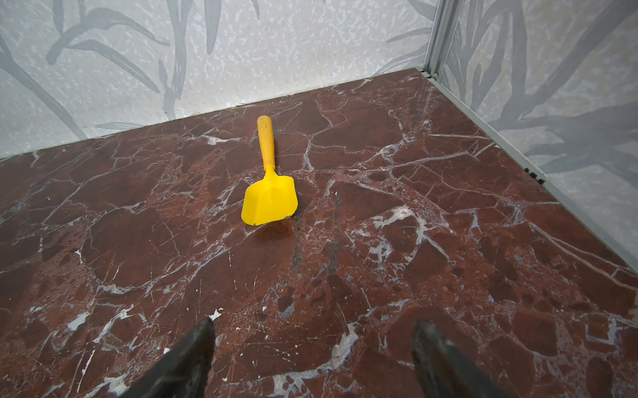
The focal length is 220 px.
To line up with the yellow shovel near [271, 192], the gripper must shift left.
In this image, the depth of the yellow shovel near [271, 192] is roughly 30.8 centimeters.
